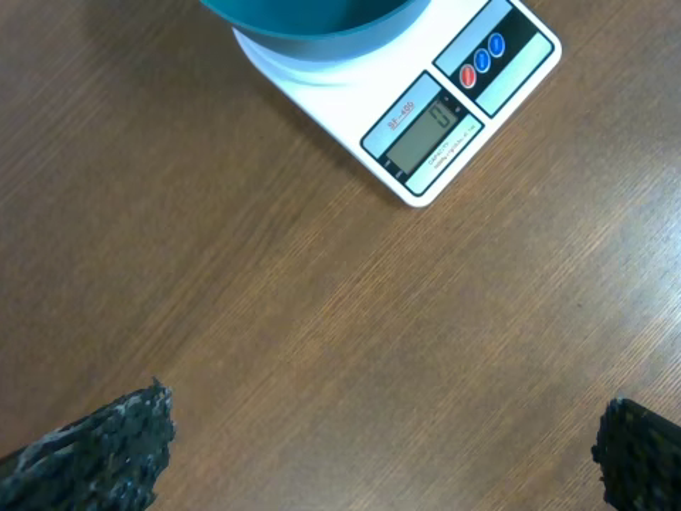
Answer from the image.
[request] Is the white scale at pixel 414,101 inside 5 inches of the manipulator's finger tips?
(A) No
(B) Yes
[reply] A
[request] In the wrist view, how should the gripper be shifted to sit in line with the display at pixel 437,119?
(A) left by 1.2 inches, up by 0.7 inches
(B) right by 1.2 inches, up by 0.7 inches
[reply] B
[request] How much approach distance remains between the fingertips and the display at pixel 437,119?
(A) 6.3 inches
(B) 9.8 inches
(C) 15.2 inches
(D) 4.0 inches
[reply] B
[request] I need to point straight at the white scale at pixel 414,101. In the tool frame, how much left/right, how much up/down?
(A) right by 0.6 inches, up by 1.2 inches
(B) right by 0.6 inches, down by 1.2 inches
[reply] A
